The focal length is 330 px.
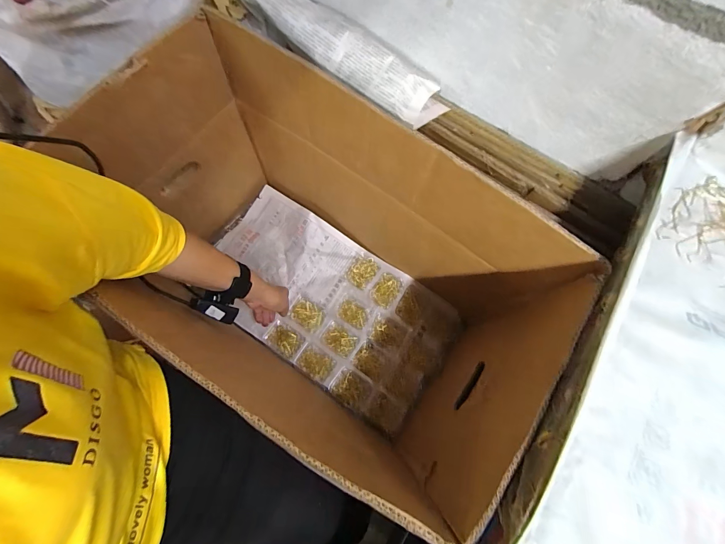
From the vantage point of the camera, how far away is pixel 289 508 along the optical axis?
0.457m

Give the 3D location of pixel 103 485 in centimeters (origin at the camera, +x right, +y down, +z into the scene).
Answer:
(-19.3, 15.9, 24.5)

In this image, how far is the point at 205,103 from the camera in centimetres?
50.4

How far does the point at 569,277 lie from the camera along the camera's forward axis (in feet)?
1.371

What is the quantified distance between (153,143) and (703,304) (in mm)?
677

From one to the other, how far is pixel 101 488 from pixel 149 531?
0.578 feet

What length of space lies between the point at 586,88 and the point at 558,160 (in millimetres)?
109

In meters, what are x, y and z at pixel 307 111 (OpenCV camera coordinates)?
(-0.079, -0.232, 0.476)

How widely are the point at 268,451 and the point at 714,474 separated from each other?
0.524 metres

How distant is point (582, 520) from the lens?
0.261 metres

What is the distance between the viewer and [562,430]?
0.935 ft

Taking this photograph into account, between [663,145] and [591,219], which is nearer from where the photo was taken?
[663,145]

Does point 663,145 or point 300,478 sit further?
point 300,478

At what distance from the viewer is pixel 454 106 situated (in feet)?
1.611

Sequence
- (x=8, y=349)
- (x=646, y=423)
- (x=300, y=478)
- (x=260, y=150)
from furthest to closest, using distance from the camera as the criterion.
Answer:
(x=260, y=150) > (x=300, y=478) > (x=646, y=423) > (x=8, y=349)

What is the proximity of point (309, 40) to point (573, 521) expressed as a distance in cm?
59.8

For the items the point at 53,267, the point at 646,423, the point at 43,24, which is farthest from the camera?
the point at 43,24

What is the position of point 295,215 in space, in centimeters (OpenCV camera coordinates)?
(-15.7, -13.1, 76.9)

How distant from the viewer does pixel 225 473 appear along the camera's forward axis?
493 mm

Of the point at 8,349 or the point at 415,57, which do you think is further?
the point at 415,57

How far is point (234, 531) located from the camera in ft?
1.425

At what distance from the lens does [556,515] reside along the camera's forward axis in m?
0.261

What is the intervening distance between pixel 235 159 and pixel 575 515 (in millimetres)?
694
